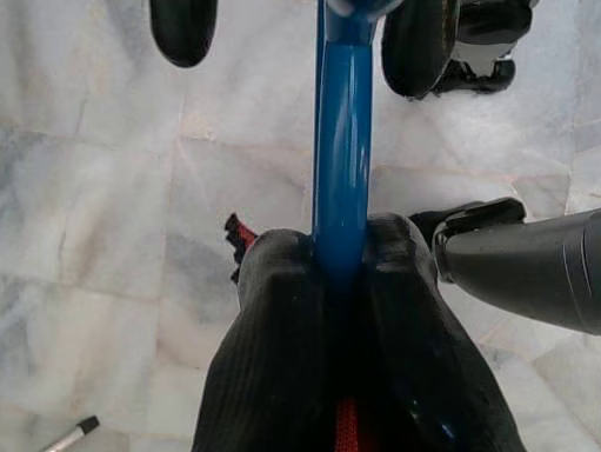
Where along the depth axis is pixel 351,123, counting from the camera in cm? Approximately 7.5 centimeters
Depth of pixel 157,173 from the viewer in cm? Approximately 85.1 centimeters
Report the depth value at pixel 186,277. Use cm. Approximately 87.0 centimeters
